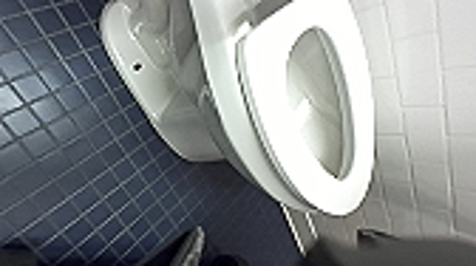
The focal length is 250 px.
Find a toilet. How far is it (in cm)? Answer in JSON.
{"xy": [245, 69], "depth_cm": 33.6}
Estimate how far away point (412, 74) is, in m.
0.53
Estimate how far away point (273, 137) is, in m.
0.37
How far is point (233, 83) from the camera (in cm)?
33.7
